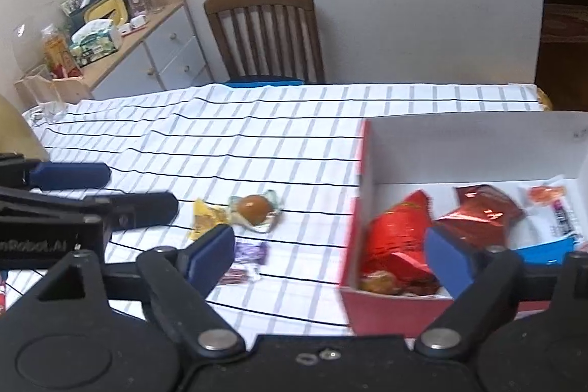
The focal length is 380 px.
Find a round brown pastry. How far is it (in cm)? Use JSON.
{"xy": [253, 207], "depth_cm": 43.8}
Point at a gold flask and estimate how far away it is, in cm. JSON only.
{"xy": [13, 138], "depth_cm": 54.6}
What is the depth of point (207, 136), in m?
0.605
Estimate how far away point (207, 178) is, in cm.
52.6
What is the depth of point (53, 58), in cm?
79.4
